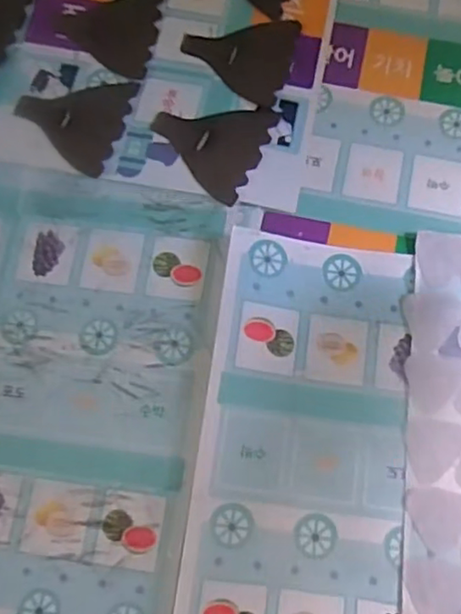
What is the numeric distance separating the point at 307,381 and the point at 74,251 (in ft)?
0.917

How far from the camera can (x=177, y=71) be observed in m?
0.713

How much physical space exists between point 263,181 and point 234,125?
7.3 centimetres

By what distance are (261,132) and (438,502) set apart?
0.418 meters

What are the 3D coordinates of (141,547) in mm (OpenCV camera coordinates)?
(-83, 224, 587)

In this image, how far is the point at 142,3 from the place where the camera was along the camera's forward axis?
74.0 centimetres

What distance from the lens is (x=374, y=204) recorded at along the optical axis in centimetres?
66.5

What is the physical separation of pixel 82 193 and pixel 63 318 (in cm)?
13.7

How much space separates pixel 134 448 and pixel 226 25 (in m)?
0.482

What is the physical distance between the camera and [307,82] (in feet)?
2.308

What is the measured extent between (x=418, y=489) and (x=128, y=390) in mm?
295

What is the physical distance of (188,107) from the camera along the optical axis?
697 millimetres

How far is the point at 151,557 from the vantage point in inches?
23.02

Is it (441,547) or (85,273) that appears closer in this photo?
(441,547)

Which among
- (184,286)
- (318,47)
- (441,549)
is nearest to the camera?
(441,549)

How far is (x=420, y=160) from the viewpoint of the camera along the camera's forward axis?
0.675m

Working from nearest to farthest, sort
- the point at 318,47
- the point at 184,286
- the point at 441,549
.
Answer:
1. the point at 441,549
2. the point at 184,286
3. the point at 318,47

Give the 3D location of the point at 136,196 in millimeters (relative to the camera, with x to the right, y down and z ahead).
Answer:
(-101, -119, 681)

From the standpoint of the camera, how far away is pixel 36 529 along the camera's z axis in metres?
0.605

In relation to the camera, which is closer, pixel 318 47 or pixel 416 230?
pixel 416 230

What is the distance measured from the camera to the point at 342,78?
0.708 meters

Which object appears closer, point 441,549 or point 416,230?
point 441,549

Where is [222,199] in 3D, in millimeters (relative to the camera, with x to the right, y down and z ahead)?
(-8, -112, 661)
